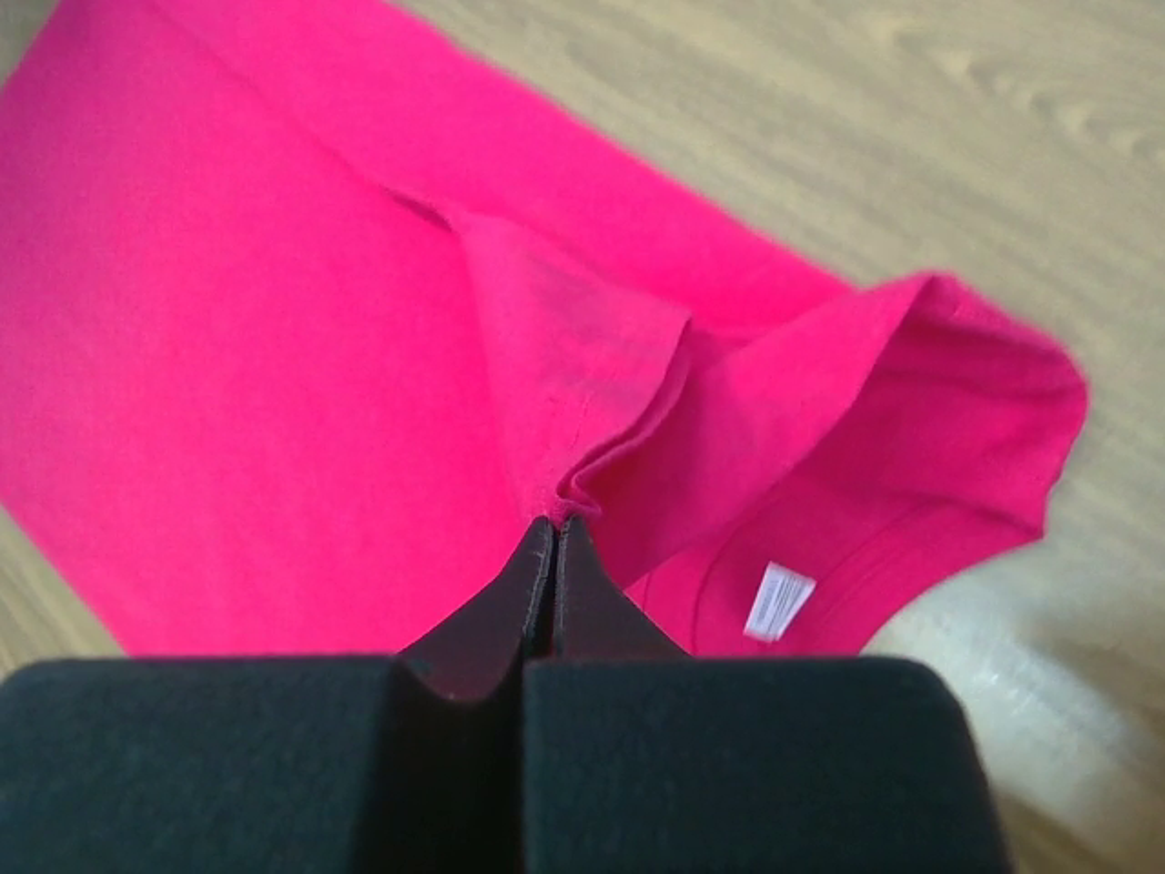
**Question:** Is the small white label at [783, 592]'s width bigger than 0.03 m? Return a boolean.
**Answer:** False

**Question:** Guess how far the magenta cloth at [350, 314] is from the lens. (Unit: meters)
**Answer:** 0.372 m.

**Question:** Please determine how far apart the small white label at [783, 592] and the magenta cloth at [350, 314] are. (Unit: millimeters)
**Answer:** 254 mm.

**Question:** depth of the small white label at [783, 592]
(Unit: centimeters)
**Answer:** 28.0 cm.

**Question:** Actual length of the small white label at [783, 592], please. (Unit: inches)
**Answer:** 1.2 in.

